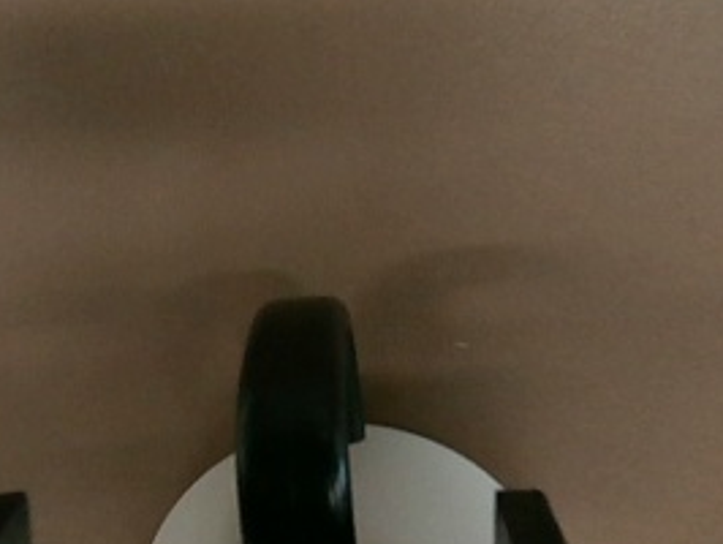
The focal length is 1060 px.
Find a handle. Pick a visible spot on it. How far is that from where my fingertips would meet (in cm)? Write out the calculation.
Where the fingertips would meet: at (261, 531), depth ≈ 16.4 cm
Handle: at (303, 409), depth ≈ 15.0 cm
Forward = object depth − fingertip depth = 15.0 − 16.4 = -1.4 cm
Right of the fingertips ≈ 0.7 cm
Down from the fingertips ≈ -2.3 cm
Total distance = √(forward² + right² + down²) = √((-1.4)² + 0.7² + (-2.3)²) = 2.8 cm
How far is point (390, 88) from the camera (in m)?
0.207
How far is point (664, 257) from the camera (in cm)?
21.0
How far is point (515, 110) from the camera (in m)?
0.206
